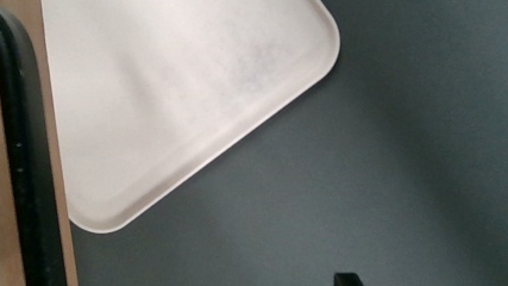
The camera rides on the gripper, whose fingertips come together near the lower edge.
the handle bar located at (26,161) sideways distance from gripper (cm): left 3.9
